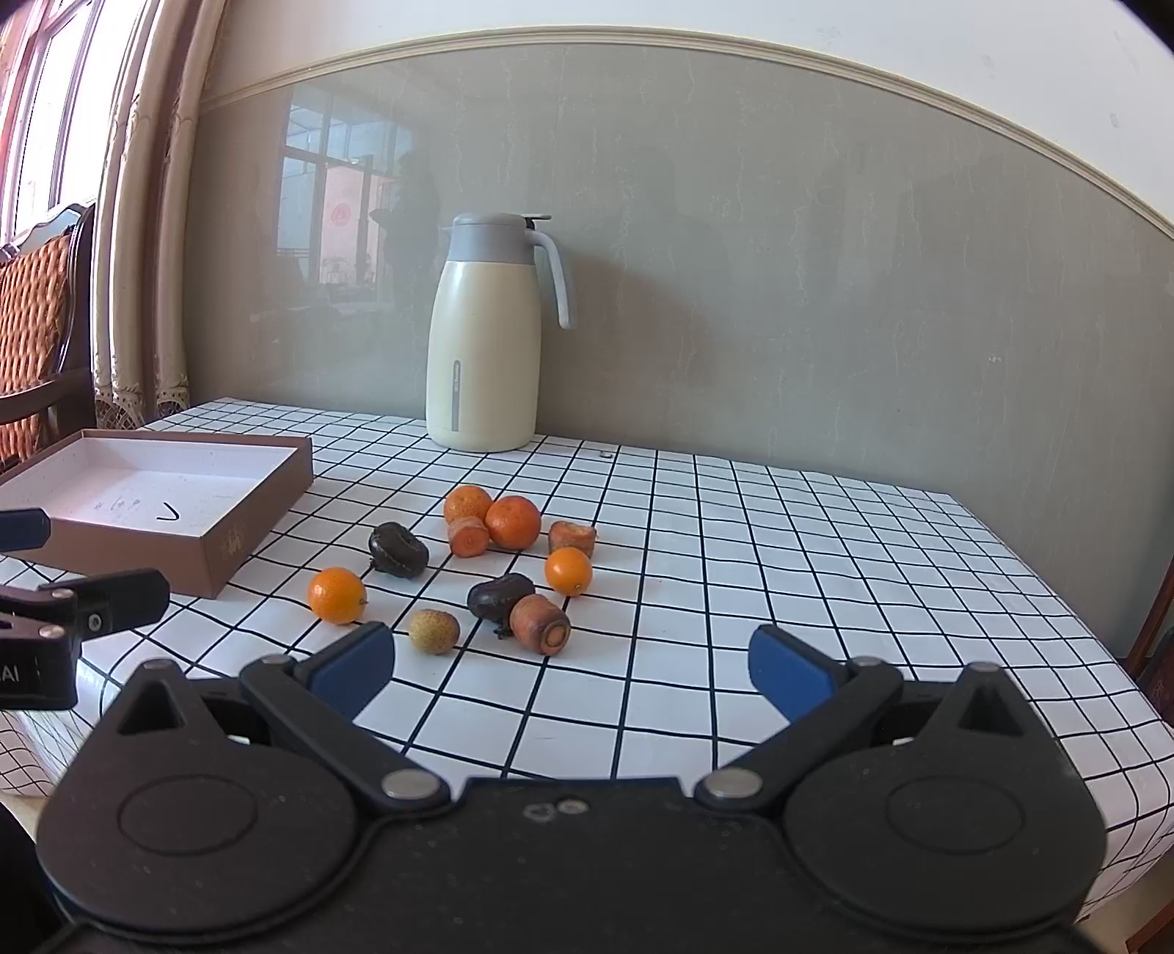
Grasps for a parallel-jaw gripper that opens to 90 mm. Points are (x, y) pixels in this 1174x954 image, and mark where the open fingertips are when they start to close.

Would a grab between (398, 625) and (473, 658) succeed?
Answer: Yes

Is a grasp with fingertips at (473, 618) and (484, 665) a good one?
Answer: No

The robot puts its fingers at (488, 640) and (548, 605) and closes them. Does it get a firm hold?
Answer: Yes

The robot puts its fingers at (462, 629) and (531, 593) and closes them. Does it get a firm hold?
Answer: Yes

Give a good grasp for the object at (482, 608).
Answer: [[489, 638], [588, 641]]

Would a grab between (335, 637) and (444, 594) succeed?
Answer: No

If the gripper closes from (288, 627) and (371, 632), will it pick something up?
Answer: No

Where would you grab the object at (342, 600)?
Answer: [[300, 604], [379, 611]]

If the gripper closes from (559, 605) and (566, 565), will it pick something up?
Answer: Yes

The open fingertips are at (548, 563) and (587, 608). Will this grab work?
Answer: Yes

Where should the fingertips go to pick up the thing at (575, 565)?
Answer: [[542, 569], [600, 596]]

